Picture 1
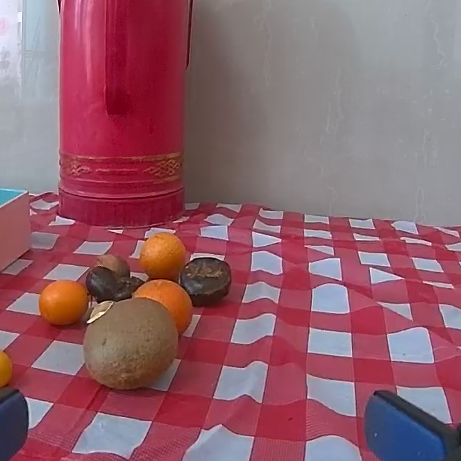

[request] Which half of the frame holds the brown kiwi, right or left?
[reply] left
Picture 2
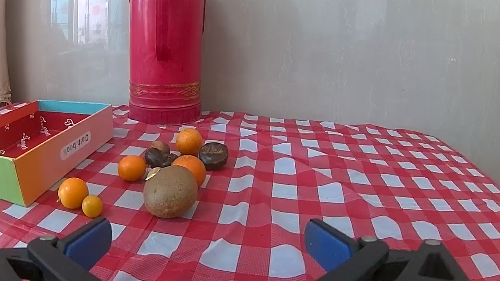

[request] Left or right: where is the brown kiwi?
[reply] left
